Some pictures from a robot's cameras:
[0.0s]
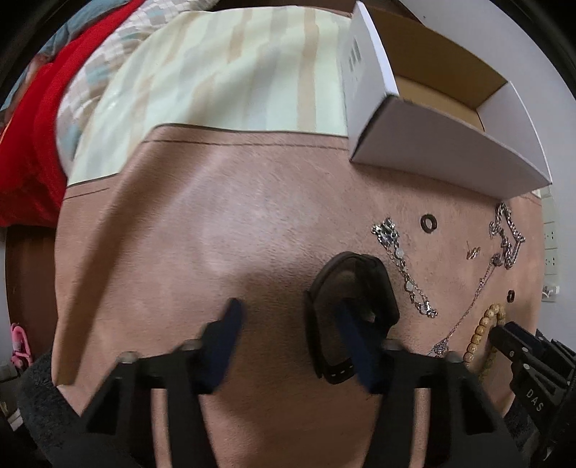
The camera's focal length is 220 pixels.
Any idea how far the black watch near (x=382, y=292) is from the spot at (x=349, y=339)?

approximately 0.030 m

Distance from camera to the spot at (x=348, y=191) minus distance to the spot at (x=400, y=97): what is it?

approximately 0.067 m

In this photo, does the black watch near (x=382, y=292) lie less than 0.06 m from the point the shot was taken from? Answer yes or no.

no

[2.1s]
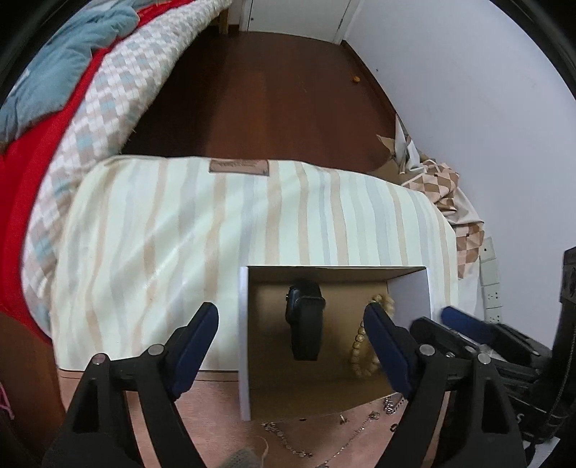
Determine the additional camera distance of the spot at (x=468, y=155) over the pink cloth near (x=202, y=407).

approximately 0.451 m

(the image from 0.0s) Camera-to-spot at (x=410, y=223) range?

approximately 0.136 m

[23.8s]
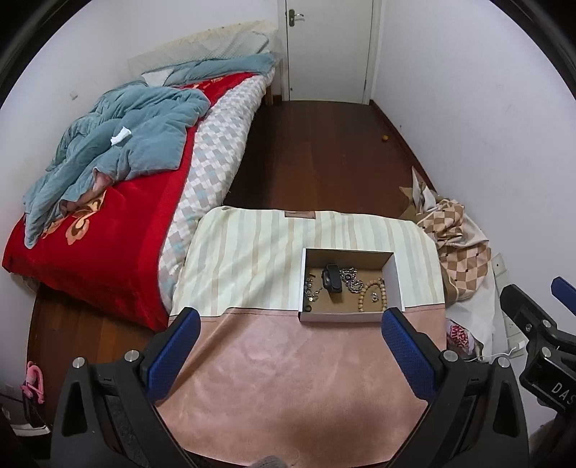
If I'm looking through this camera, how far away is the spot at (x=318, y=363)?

approximately 0.352 m

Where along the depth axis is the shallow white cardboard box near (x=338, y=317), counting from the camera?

approximately 0.351 m

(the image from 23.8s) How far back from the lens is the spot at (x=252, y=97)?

approximately 1.010 m

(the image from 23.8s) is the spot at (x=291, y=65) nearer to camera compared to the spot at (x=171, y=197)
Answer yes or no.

no

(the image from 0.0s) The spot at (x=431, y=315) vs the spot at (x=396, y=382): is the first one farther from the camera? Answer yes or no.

yes

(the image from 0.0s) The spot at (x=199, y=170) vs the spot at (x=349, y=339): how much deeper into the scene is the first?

approximately 0.035 m

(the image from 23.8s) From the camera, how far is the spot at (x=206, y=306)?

approximately 0.408 m

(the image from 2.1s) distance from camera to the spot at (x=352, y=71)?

approximately 1.240 m

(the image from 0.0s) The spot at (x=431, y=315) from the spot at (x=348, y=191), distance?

approximately 0.108 m

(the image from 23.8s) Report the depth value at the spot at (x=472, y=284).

approximately 0.615 m

